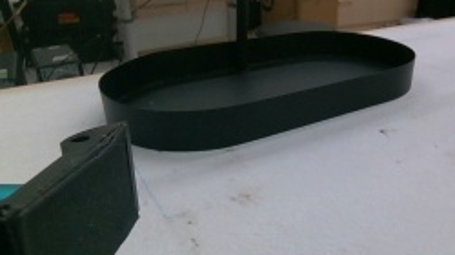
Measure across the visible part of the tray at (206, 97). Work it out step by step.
Actual size ≈ 25.3 cm
Edge pixels: (105, 112), (411, 67)
Apparent size = √((411 − 105)² + (112 − 67)²) = 309 px
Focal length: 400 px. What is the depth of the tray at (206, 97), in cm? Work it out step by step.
Depth = focal length × actual size / apparent size = 400 × 25.3 / 309 = 32.8 cm
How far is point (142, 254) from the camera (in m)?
0.182
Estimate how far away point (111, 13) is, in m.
2.486
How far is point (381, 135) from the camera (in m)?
0.291
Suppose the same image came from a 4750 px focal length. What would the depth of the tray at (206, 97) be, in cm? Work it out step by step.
Depth = focal length × actual size / apparent size = 4750 × 25.3 / 309 = 388.9 cm
